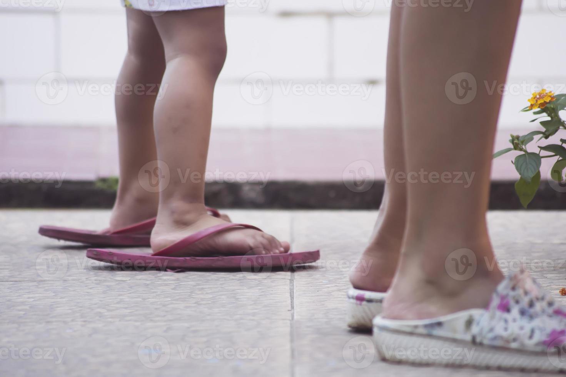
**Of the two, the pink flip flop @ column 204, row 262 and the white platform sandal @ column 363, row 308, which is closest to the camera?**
The white platform sandal is closer.

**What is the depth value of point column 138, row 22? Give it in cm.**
I'd say 145.1 cm.

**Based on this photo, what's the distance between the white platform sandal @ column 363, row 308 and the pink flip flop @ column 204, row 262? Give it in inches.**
Somewhere around 13.2 in.

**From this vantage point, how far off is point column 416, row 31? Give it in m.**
0.900 m or so.

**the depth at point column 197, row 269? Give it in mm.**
Roughly 1287 mm.

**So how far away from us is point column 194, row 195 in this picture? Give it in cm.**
I'd estimate 131.7 cm.

